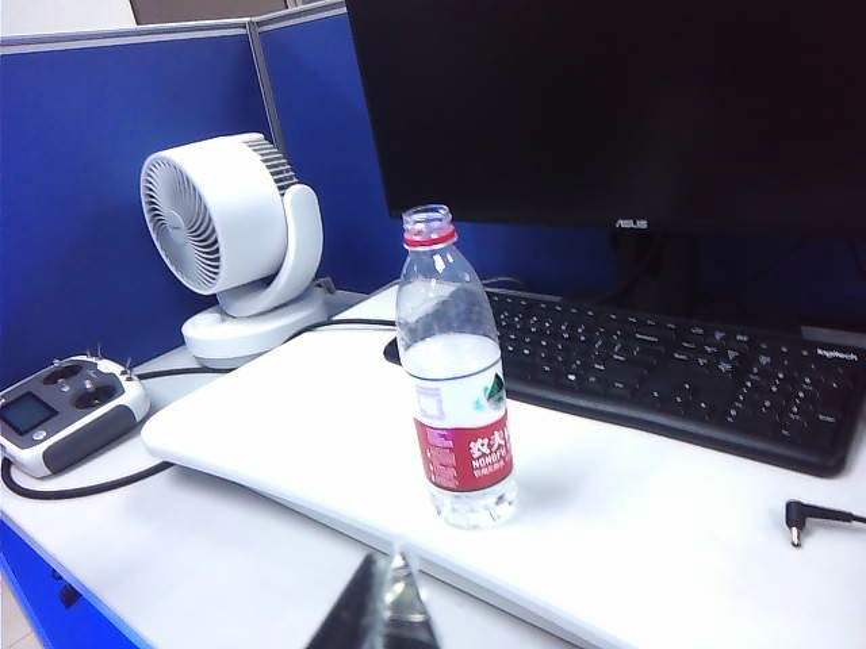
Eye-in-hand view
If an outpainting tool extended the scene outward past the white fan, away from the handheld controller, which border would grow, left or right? right
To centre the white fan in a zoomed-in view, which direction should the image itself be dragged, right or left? right
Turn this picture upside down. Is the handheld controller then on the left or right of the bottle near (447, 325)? right
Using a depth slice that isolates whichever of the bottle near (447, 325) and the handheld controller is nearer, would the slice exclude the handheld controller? yes
